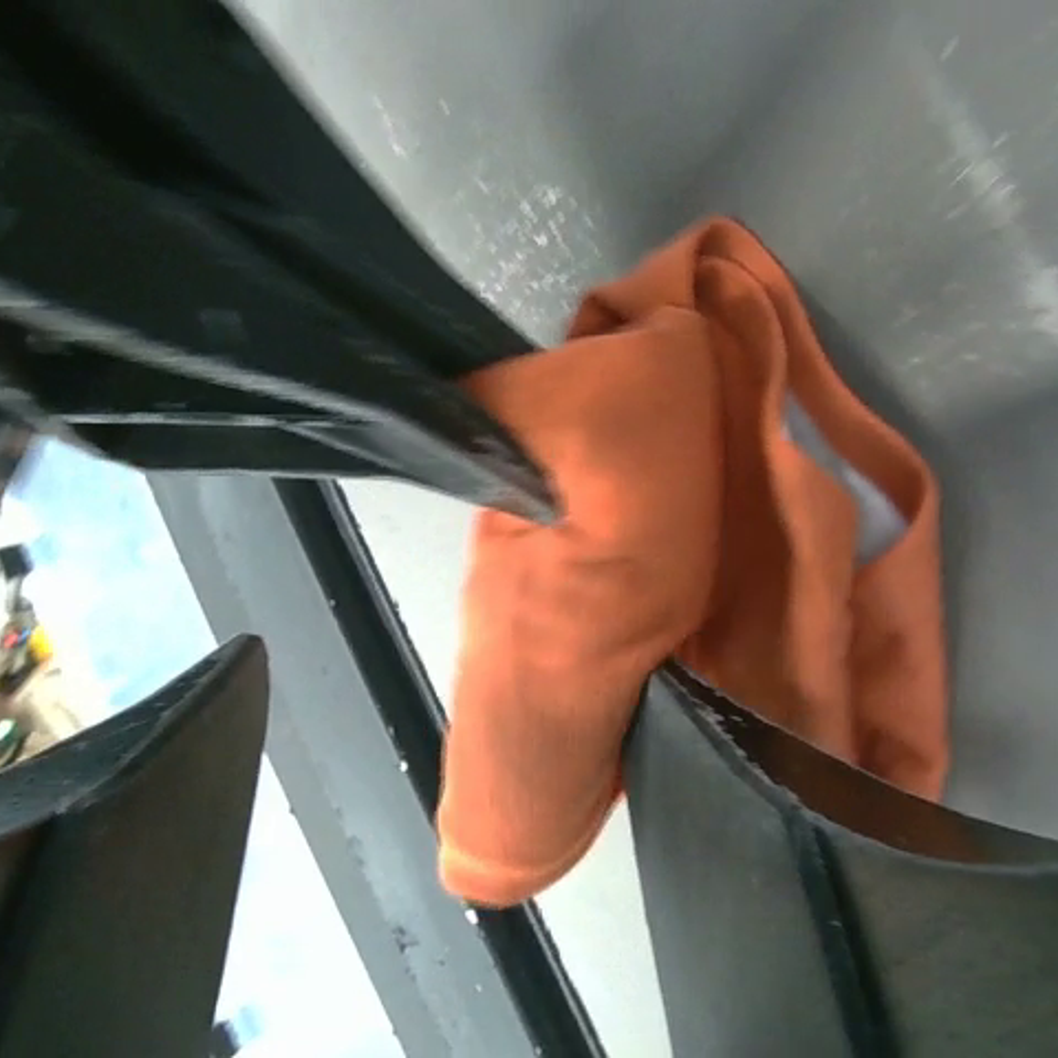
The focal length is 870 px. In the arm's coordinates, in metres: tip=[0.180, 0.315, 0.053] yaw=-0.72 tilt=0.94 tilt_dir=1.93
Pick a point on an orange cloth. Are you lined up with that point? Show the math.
Orange cloth: pixel (699, 549)
Going straight down, the gripper lands at: (609, 573)
Gap right in the picture ≈ 0.036 m
Gap up in the picture ≈ 0.030 m
Picture right, in the arm's axes = (cos(yaw), sin(yaw)) = (cos(-0.72), sin(-0.72)) = (0.752, -0.659)
Picture up, in the arm's axes = (-sin(yaw), cos(yaw)) = (0.659, 0.752)
Move = gap right * picture right + gap up * picture up = 0.036 * (0.752, -0.659) + 0.030 * (0.659, 0.752) = (0.047, -0.001) m
New position = tip + move = (0.180, 0.315) + (0.047, -0.001) = (0.227, 0.314) m
Length of the move = sqrt(0.047^2 + (-0.001)^2) = 0.047 m
Lined up (within 0.02 m)? 0.047 >= 0.02, so no
